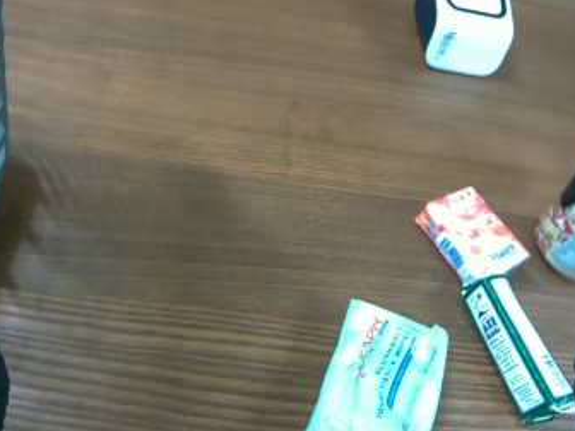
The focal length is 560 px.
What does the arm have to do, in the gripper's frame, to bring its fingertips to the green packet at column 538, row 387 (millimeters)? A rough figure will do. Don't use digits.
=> one hundred fifty-seven millimetres right, two hundred eleven millimetres down, one hundred eighty-seven millimetres forward
